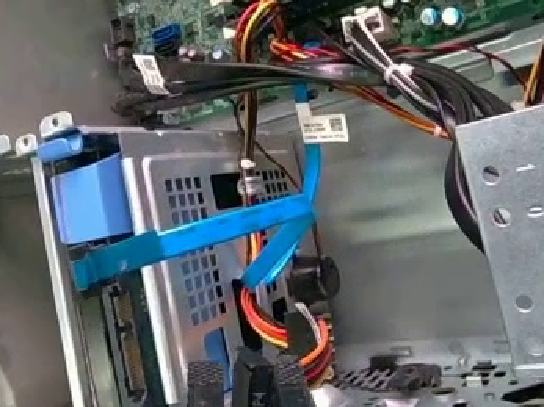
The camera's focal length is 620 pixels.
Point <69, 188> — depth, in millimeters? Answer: 222mm.
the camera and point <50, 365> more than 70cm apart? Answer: No.
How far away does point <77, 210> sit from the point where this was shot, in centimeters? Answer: 22.1cm.
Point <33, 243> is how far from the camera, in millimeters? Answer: 301mm.
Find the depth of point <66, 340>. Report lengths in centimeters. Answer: 23.0cm.
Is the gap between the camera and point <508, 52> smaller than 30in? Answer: Yes.
